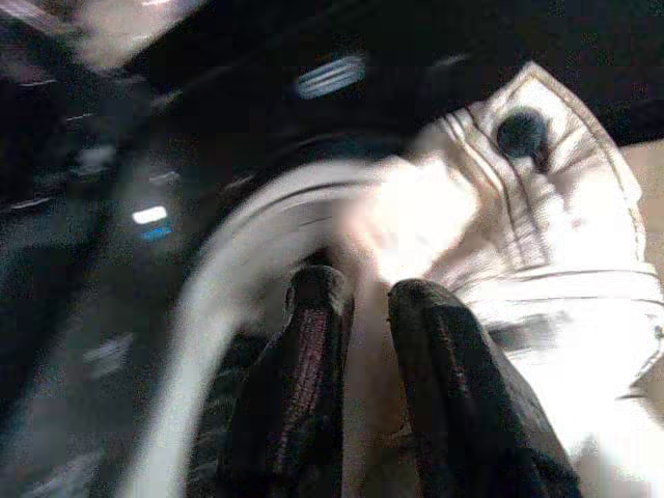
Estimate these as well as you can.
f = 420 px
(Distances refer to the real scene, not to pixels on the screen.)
Q1. distance pixel (464,228) and pixel (482,278)
A1. 2.1 centimetres

Q2. What is the distance between the camera and pixel (482,278)?
A2. 11.7 centimetres

Q3. Determine the distance from pixel (586,196) to pixel (586,257).
A3. 2.1 centimetres

Q4. How much is the distance from pixel (577,275) to pixel (614,271)?
A4. 0.9 centimetres

Q5. Tell me if pixel (320,348) is beyond 10 centimetres from the camera. (Y/N)
A5. N

Q6. What's the camera depth reading for pixel (586,196)?
A6. 12.4 centimetres

Q7. What's the range from the camera to pixel (464,228)?
A7. 13.3 centimetres

Q8. pixel (586,257) further than 28 centimetres from cam
(Y/N)
A8. N

